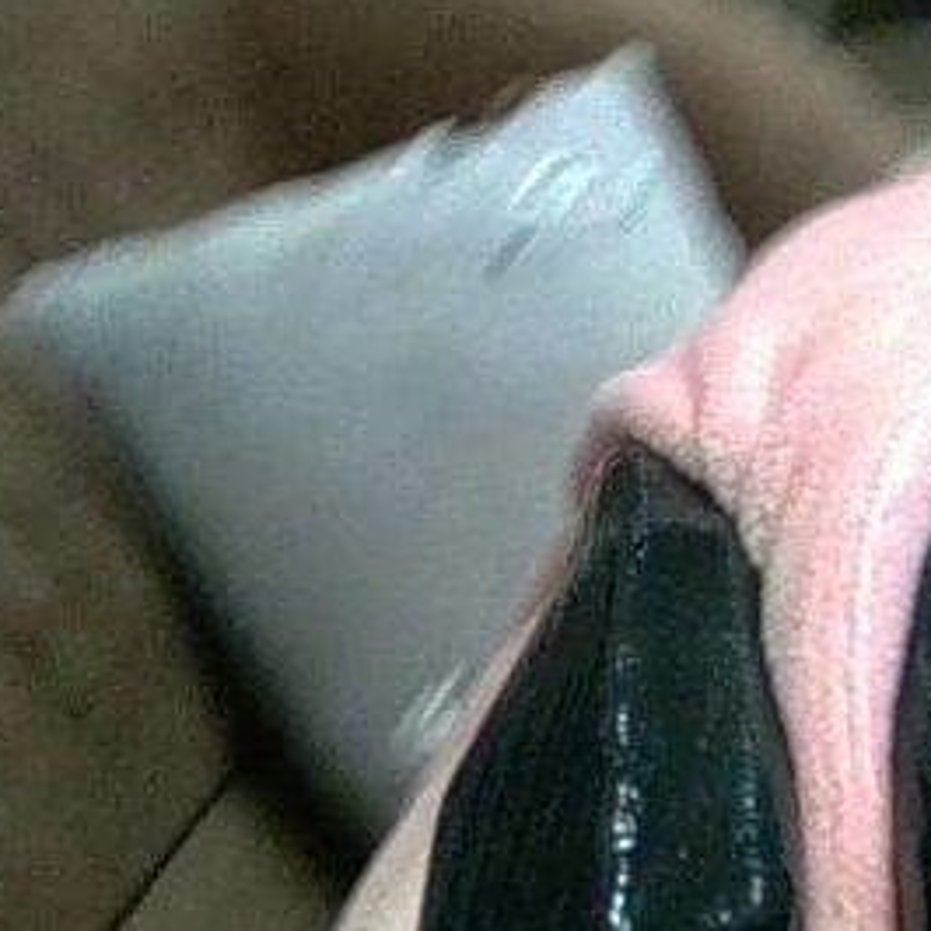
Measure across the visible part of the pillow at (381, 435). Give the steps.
Actual size ~ 25.4 cm
Edges: (186, 564), (718, 213)
Apparent size = sqrt((718 - 186)**2 + (564 - 213)**2) = 637 px
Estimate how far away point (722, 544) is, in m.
0.08
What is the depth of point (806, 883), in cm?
6.7
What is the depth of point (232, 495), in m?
0.51
